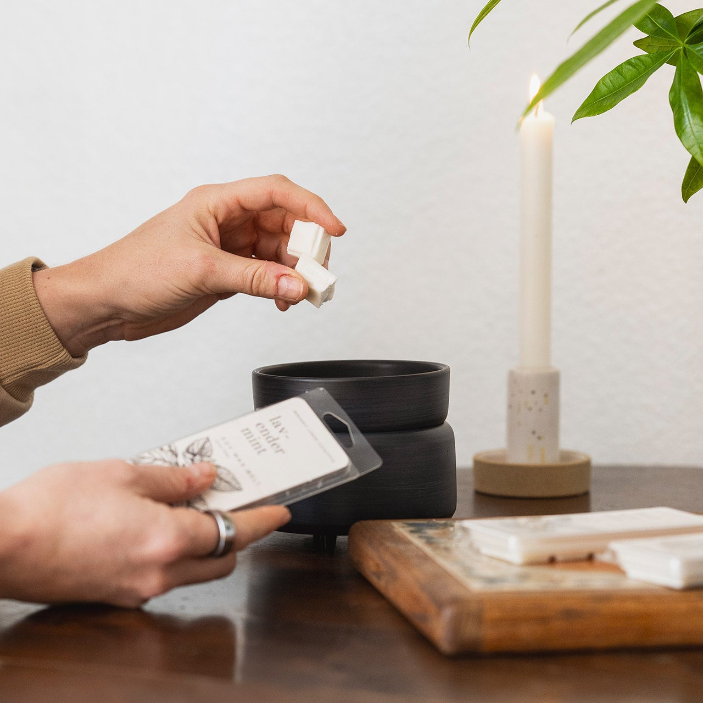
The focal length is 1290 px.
I need to know: is the clear plastic clamshell packaging at pixel column 274, row 453 over 30 cm from the camera? Yes or no?
yes
In this picture, how far from the camera is the silver ring at pixel column 223, row 533 in cm? Leave out the unit.
61.2
Let me know the depth of the white taper candle at pixel column 536, row 234. Give it in cm. Leave out the unit.
89.1
Who is nearer to the camera, the spot at pixel column 437, row 138 or the broken wax cube piece at pixel column 316, row 280?
broken wax cube piece at pixel column 316, row 280
How far away does the speckled ceramic candle holder at pixel column 533, row 444 sit from the point where this was shot in cm? Leave out the unit.
88.4
If I'm looking through this camera, how far away is the warmer upper bowl at pixel column 366, row 390 in cm? Leave out the unit.
70.7
